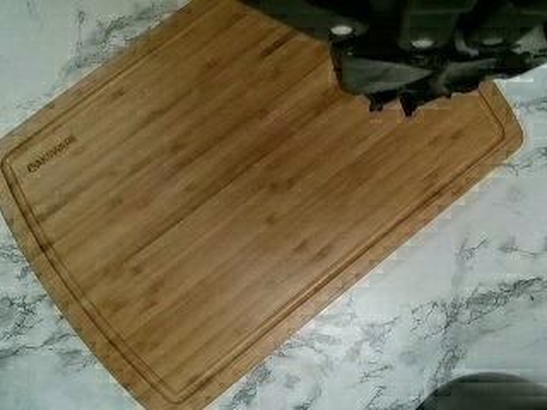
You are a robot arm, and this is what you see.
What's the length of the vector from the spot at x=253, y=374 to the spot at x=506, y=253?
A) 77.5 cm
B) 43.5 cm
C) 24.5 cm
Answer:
C
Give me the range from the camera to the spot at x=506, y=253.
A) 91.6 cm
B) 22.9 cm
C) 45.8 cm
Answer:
C
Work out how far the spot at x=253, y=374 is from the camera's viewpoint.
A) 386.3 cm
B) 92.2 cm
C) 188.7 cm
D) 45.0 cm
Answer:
D
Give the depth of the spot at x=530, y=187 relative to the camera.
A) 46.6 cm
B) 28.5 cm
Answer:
A
